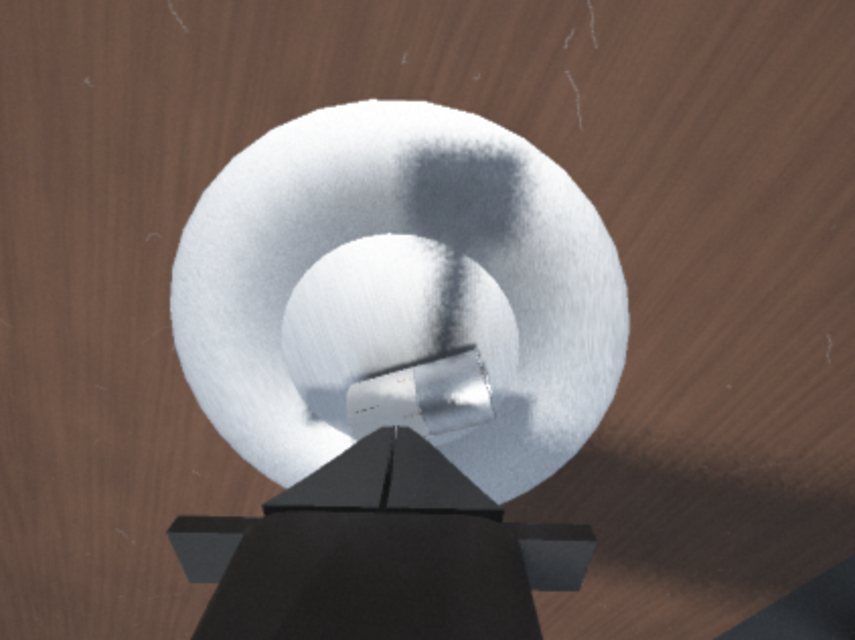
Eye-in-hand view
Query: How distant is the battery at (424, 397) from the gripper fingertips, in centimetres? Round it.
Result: 2
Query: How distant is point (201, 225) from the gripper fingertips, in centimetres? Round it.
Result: 11
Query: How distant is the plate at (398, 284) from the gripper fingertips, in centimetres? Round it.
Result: 7
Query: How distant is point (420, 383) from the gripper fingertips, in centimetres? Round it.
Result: 3
